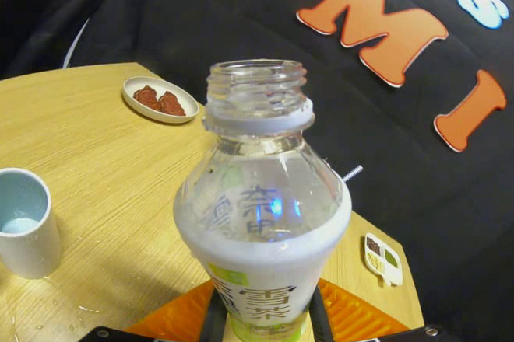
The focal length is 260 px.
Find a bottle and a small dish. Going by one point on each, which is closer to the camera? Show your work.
Bottle: pixel (264, 203), depth ≈ 7.2 cm
Small dish: pixel (135, 82), depth ≈ 54.8 cm
Depths: 7.2 < 54.8
Answer: bottle
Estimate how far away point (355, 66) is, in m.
0.587
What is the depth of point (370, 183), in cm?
73.0
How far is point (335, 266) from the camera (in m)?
0.462
